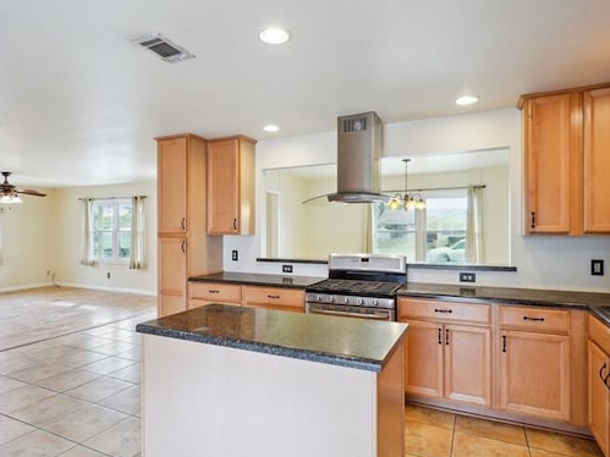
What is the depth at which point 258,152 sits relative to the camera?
4.45 metres

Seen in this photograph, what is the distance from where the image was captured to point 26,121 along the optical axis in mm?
3523

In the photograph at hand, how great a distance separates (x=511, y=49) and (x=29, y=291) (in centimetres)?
955

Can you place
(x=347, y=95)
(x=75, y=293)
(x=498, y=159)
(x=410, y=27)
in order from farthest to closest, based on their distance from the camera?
(x=75, y=293) > (x=498, y=159) > (x=347, y=95) > (x=410, y=27)

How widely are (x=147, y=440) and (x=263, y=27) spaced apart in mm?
2099

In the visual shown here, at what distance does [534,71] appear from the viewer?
2682 millimetres

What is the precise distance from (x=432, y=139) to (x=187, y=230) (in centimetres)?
241

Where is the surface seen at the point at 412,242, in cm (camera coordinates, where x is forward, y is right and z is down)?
(739, 186, 25)

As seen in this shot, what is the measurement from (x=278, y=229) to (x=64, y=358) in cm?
374

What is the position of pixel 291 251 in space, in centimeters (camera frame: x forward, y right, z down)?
(771, -26, 43)

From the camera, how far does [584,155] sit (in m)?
2.98

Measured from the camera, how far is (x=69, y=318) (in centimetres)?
610

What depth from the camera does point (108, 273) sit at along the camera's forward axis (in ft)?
28.6

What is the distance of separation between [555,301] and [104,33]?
10.3 feet

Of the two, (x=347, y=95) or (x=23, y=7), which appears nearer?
(x=23, y=7)

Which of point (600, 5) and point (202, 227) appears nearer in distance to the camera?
point (600, 5)

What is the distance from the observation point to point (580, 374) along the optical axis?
9.14 ft

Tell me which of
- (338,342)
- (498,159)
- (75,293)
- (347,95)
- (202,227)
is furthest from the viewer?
(75,293)

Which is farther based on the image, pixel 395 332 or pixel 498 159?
pixel 498 159

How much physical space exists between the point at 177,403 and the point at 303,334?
0.68 m

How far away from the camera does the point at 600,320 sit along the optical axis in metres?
2.52

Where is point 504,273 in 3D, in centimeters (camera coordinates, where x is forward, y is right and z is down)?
(346, 160, 36)

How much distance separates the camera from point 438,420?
3020 millimetres
